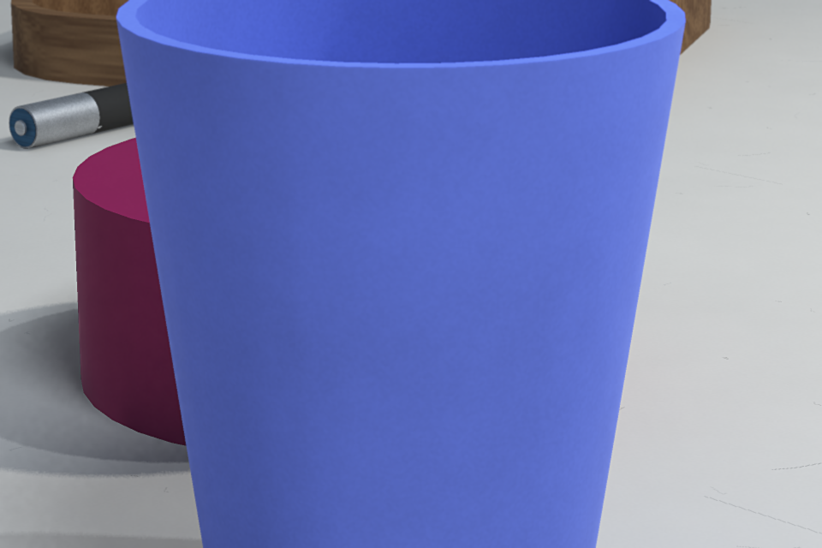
Operator: Tell me how far it is between the point at <455, 220> and the battery near <70, 116>.
Robot: about 42.2 cm
Operator: How far is the point at <290, 376> from where the picture was taken?
Robot: about 33.8 cm
Operator: Pick the nearer of the point at <74, 515> and the battery near <70, 116>.
Robot: the point at <74, 515>
Operator: Work out how far the point at <136, 205> is from the point at <591, 26>.
Robot: about 13.0 cm
Operator: How far apart, point to point, are the point at <479, 145> and the point at <290, 376>?
Robot: about 4.8 cm
Operator: Is the point at <548, 40> at less than 20 cm from the camera? (Y/N)
Robot: N
Operator: Determine whether the point at <479, 145> is located at a distance greater than 21 cm from the camera. (Y/N)
Robot: Y
